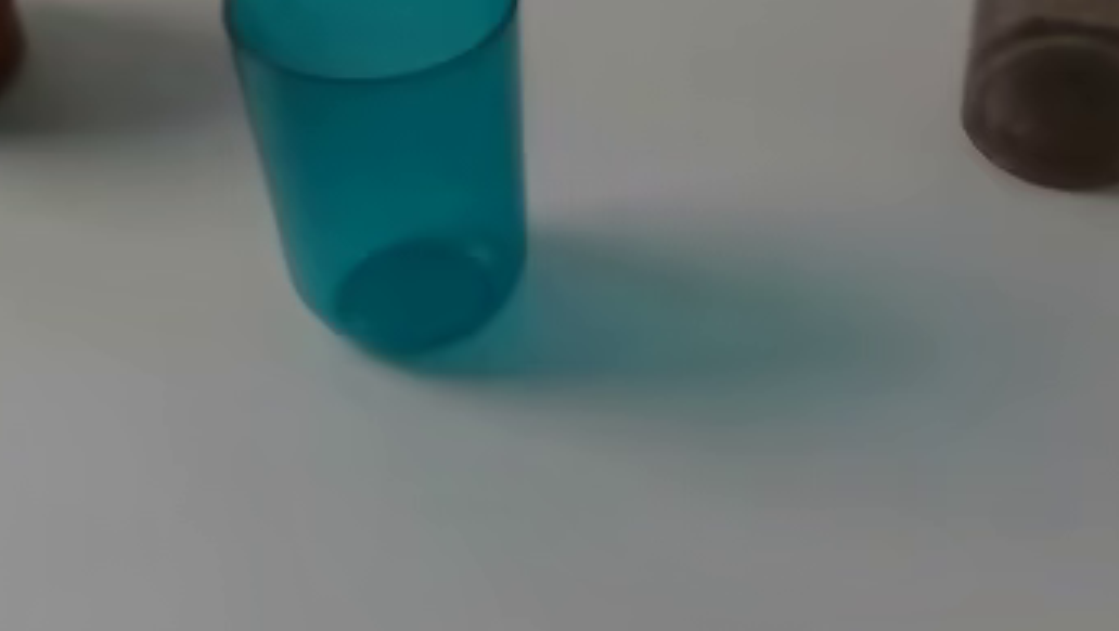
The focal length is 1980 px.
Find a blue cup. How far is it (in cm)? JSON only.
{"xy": [372, 21], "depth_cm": 47.9}
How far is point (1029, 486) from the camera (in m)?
0.469
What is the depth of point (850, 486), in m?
0.470
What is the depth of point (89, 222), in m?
0.531
